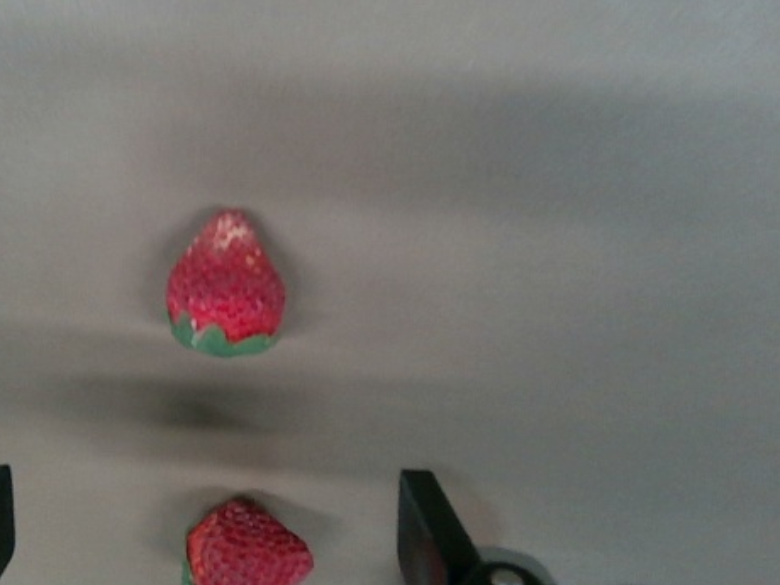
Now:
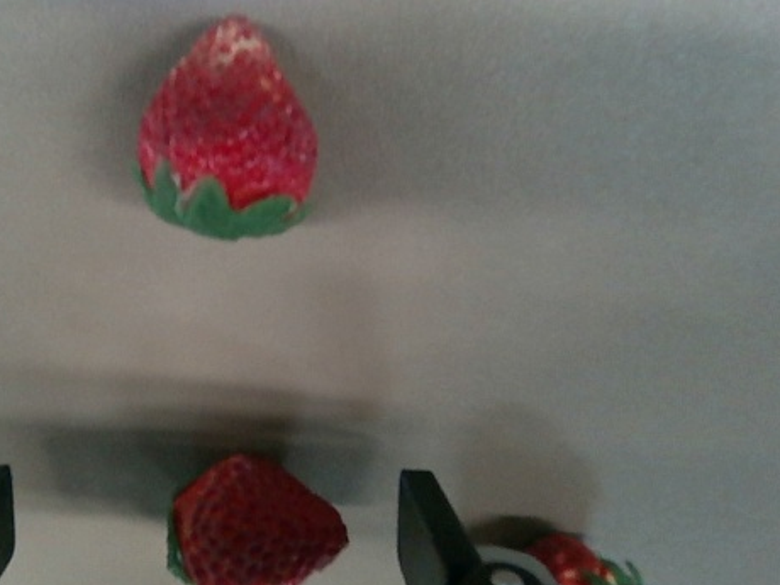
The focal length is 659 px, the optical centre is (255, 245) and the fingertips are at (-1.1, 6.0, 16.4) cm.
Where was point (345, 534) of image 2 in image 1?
[311, 562]
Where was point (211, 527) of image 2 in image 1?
[213, 556]
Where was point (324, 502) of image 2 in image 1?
[297, 539]
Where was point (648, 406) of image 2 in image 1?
[534, 462]
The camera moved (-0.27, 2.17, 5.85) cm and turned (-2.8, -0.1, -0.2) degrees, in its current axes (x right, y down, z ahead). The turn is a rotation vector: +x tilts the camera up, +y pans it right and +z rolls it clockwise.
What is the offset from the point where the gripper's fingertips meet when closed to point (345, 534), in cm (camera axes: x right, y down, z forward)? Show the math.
Match in image 1: (311, 562)
Lens distortion: small
Without the rotation = (311, 562) rotated by (2.8, 0.1, 0.2) degrees = (310, 523)
Shift in x = 310 - 345 = -35 px
Pixels from centre = 310 - 255 = 55 px
Depth = (focal length * move right - pixels from centre * move ahead) / shift = (659 * (-0.27) - 55 * 5.85) / (-35) = (-177.93 - 321.75) / (-35) = -499.68 / (-35) = 14.3 cm
Right of the camera = (x - centre x) * depth / focal length = (345 - 255) * 14.3 / 659 = 2.0 cm
Down from the camera = (y - centre y) * depth / focal length = (534 - 245) * 14.3 / 659 = 6.3 cm
From the fingertips = (right, down, depth) - fingertips = (2.0, 6.3, 14.3) - (-1.1, 6.0, 16.4) = (3.1, 0.3, -2.1) cm
Between the fingers? maybe
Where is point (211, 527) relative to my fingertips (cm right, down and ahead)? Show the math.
Match in image 1: (213, 556)
Lens distortion: small, but the parallax is too slight for a reliable depth
Depth: about 13.8 cm
Right of the camera = (x - centre x) * depth / focal length = (211 - 255) * 13.8 / 659 = -0.9 cm
Down from the camera = (y - centre y) * depth / focal length = (527 - 245) * 13.8 / 659 = 5.9 cm
From the fingertips = (right, down, depth) - fingertips = (-0.9, 5.9, 13.8) - (-1.1, 6.0, 16.4) = (0.2, -0.1, -2.6) cm
Between the fingers? maybe
